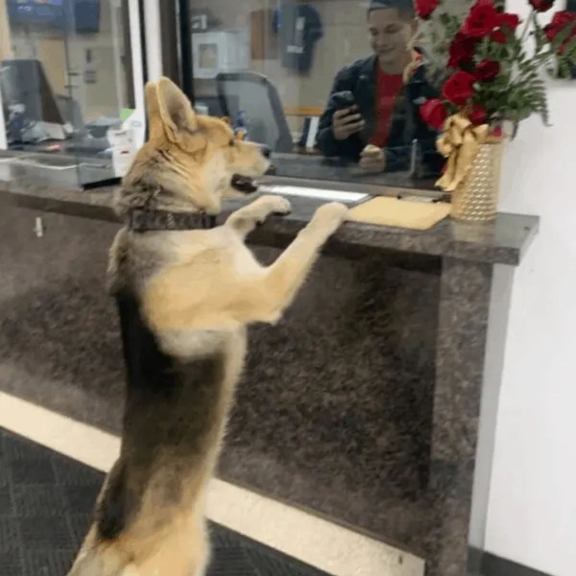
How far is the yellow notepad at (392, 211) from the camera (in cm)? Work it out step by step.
Opposite edges: (351, 208), (445, 218)
Actual span ~ 23.4 cm
Span in the image = sqrt((445 - 351)**2 + (218 - 208)**2) = 95 px
Focal length ~ 690 px
Depth = focal length * actual span / span in the image = 690 * 23.4 / 95 = 170.0 cm
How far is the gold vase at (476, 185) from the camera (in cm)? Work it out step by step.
Opposite edges: (490, 137), (482, 222)
Actual span ~ 19.4 cm
Span in the image = sqrt((490 - 482)**2 + (222 - 137)**2) = 85 px
Depth = focal length * actual span / span in the image = 690 * 19.4 / 85 = 157.5 cm
